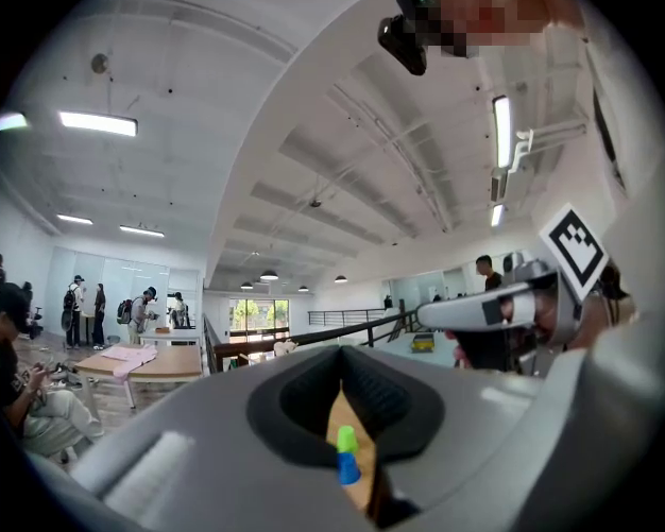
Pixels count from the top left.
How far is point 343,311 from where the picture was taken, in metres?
6.54
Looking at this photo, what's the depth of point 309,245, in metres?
5.65
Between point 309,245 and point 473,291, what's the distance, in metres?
5.72
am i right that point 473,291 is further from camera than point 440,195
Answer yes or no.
yes
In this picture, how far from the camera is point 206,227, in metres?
4.06
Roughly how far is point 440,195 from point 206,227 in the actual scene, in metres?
6.39
